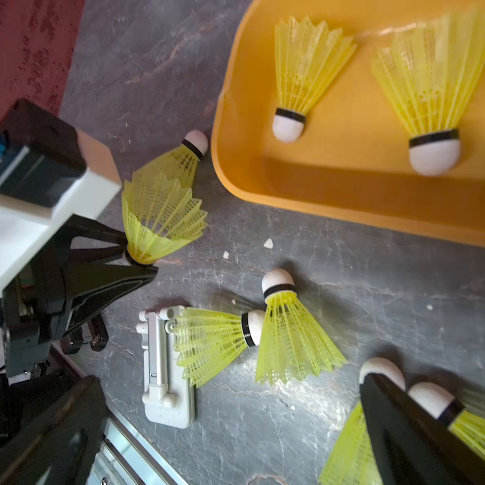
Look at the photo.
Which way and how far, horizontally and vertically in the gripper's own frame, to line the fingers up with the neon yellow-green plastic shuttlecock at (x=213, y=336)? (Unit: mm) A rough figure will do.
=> Left: 16 millimeters, then down: 81 millimeters
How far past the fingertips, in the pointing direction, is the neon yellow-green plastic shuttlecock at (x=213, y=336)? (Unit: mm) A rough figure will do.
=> Roughly 106 millimeters
